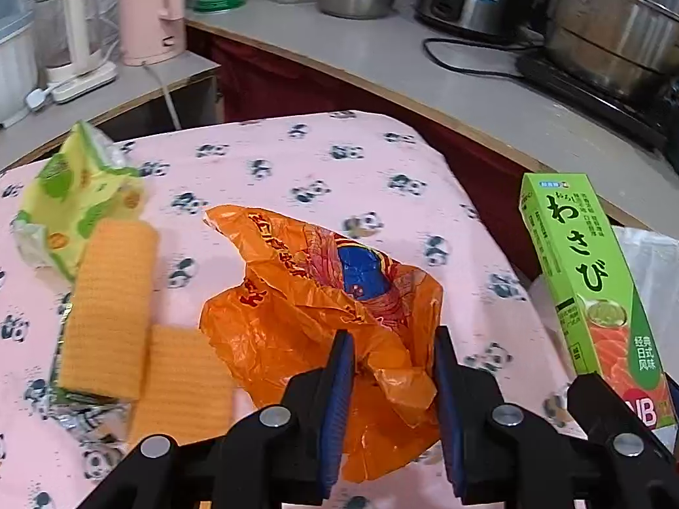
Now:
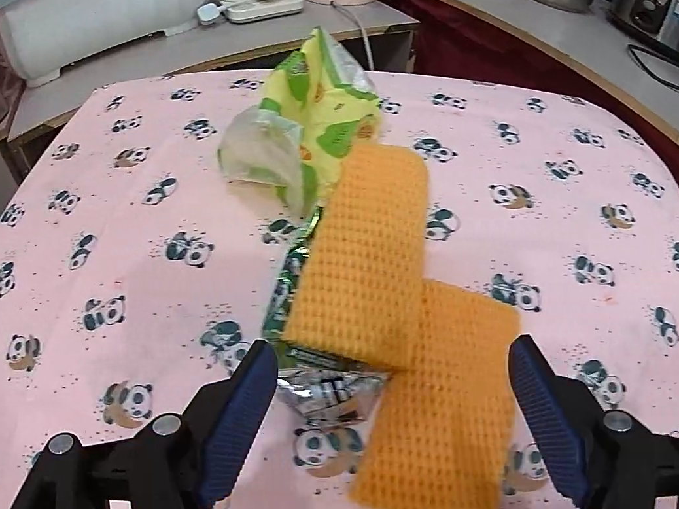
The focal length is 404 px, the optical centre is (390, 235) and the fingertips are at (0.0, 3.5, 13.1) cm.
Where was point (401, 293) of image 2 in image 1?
[126, 341]
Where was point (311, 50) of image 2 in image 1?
[70, 147]
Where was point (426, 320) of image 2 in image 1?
[157, 359]
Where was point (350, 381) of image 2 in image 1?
[97, 412]
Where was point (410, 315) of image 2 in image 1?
[133, 357]
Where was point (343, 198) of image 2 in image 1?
[85, 274]
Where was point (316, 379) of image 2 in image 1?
[75, 413]
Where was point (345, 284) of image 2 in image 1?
[85, 341]
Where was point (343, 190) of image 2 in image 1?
[84, 267]
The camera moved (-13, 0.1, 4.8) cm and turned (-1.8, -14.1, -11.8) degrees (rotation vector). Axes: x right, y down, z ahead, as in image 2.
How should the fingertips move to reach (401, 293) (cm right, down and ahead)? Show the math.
Same point in image 1: (126, 341)
Lens distortion: too large to triangulate
Estimated depth ≈ 19.3 cm
Right of the camera = (x − centre x) × depth / focal length = (401 − 390) × 19.3 / 404 = 0.5 cm
Down from the camera = (y − centre y) × depth / focal length = (293 − 235) × 19.3 / 404 = 2.8 cm
From the fingertips = (right, down, depth) − fingertips = (0.5, 2.8, 19.3) − (0.0, 3.5, 13.1) = (0.5, -0.7, 6.2) cm
If I closed now, would that point be between the fingertips? no
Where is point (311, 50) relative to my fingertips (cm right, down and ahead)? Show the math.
Same point in image 1: (70, 147)
Lens distortion: too large to triangulate
Estimated depth ≈ 27.4 cm
Right of the camera ≈ -5.9 cm
Down from the camera ≈ -13.7 cm
From the fingertips = (right, down, depth) − fingertips = (-5.9, -13.7, 27.4) − (0.0, 3.5, 13.1) = (-5.9, -17.2, 14.3) cm
If I closed now, would that point be between the fingertips? no
